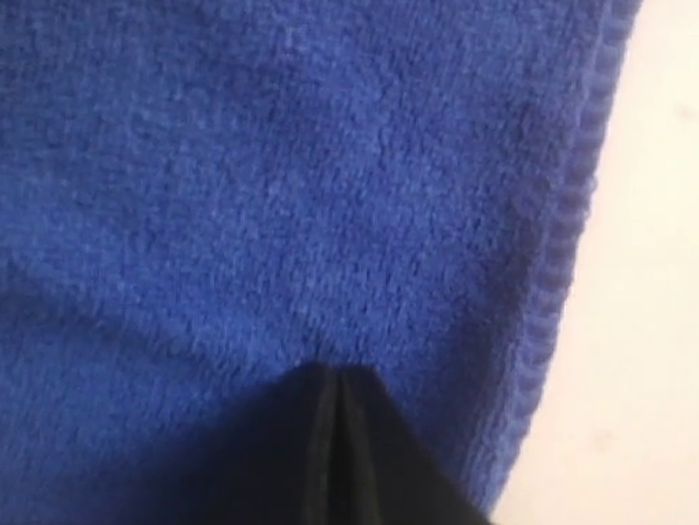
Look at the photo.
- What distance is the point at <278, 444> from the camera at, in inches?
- About 3.5in from the camera.
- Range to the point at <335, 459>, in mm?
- Close to 98mm.
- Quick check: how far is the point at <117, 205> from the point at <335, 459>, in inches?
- It's about 2.0in.
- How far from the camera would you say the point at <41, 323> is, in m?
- The point at <41, 323> sits about 0.101m away.
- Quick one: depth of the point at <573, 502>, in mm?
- 160mm, roughly.
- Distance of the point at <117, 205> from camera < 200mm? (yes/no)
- yes
